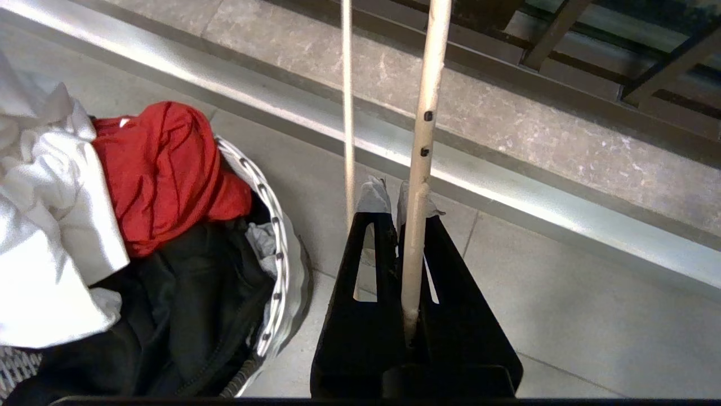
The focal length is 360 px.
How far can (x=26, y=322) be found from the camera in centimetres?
30.4

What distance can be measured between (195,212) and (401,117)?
289 millimetres

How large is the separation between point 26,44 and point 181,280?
84.9cm

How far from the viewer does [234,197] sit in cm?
44.9

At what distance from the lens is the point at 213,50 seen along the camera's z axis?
0.541 meters

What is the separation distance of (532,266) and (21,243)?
75.2 cm

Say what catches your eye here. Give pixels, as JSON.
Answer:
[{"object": "hanger", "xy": [419, 158]}]

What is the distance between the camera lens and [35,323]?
306 mm

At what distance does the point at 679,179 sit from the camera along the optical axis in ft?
1.559

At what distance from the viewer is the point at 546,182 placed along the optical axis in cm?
50.7

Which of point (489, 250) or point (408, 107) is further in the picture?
point (489, 250)

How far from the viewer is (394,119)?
516 millimetres

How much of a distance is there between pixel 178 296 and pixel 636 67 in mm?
605

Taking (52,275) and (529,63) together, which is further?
(529,63)

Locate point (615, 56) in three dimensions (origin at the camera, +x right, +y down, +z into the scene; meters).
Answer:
(0.324, -0.186, 0.458)

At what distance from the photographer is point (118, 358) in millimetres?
378

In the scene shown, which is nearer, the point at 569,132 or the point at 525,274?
the point at 569,132

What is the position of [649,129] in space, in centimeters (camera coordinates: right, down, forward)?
(36.1, -9.1, 45.1)
